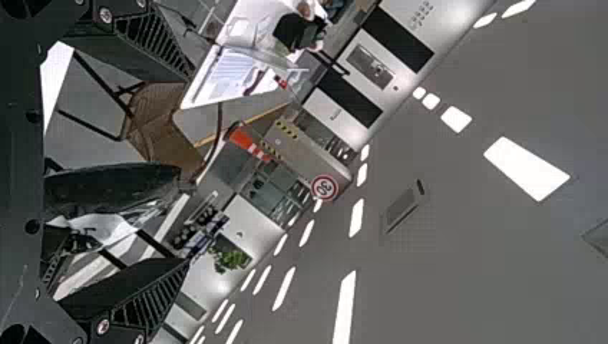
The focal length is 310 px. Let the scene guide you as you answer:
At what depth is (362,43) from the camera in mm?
8596

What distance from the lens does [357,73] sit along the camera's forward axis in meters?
8.790

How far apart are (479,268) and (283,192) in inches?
285.89

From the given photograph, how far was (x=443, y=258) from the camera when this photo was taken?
2.786m

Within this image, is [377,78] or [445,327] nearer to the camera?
[445,327]

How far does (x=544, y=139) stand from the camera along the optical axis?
2.719 meters

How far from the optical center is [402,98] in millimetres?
8853

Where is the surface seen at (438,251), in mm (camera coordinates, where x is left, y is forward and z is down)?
(-1263, 2928, 770)

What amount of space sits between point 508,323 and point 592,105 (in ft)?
6.268

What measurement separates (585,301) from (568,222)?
0.550 metres

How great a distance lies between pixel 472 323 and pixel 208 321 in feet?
29.049

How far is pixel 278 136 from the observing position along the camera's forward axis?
781.8 cm

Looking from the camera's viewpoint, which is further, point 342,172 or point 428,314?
point 342,172

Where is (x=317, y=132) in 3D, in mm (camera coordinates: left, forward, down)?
(-387, 9329, -1138)

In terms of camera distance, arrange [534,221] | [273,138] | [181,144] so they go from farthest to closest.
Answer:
[273,138]
[534,221]
[181,144]

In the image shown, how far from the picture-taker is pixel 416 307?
2.669 m

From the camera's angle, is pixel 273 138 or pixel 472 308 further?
pixel 273 138

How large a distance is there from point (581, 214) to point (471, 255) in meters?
0.813

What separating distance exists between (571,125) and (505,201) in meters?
0.812

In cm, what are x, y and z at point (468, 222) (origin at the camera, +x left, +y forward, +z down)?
(-149.7, 282.9, 48.1)

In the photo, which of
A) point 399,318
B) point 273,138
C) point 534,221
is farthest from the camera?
point 273,138

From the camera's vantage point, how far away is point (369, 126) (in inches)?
361.95

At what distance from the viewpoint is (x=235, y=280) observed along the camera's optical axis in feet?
31.002
